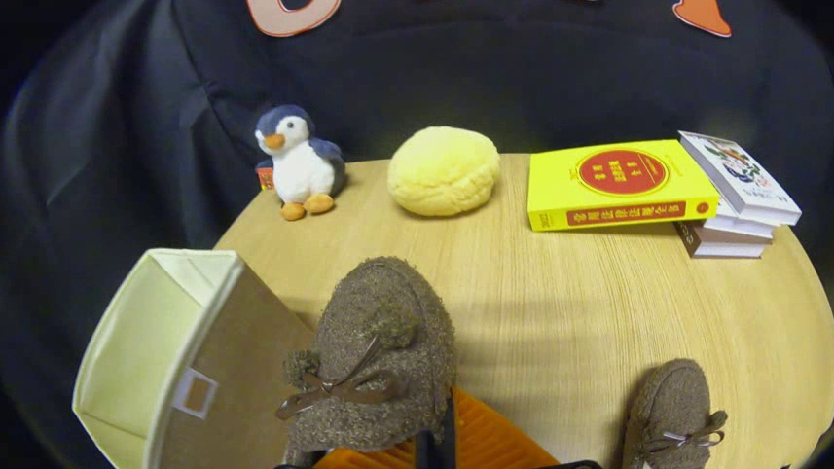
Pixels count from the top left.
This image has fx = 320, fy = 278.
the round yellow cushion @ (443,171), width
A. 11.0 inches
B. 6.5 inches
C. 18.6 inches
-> B.
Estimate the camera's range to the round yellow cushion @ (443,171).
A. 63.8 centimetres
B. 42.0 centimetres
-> B.
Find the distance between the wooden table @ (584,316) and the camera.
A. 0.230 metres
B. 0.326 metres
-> B.
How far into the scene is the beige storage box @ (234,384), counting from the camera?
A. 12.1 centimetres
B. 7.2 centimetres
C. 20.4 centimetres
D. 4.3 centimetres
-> C.
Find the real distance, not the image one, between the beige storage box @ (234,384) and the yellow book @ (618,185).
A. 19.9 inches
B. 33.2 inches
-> A.
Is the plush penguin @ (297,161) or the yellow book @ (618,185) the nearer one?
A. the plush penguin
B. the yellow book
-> B.
